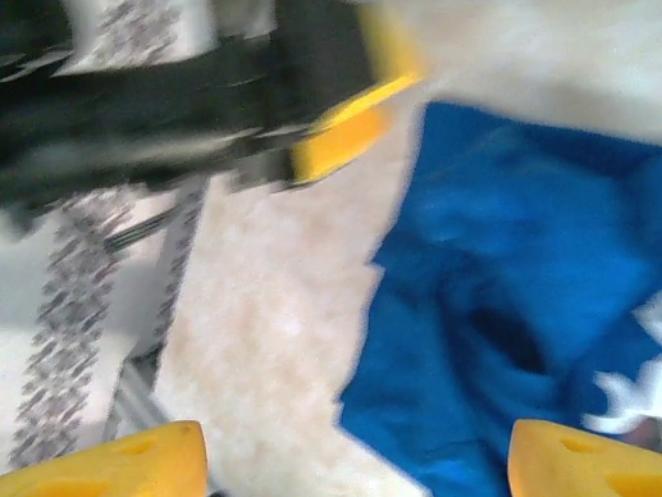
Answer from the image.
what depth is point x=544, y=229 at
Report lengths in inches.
around 8.5 inches
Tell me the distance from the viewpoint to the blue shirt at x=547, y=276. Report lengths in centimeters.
around 21.9 centimeters
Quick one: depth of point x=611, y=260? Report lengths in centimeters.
around 20.9 centimeters
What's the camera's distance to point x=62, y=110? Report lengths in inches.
around 8.4 inches
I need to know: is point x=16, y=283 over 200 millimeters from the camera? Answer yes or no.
yes
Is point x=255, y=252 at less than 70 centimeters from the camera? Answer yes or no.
yes
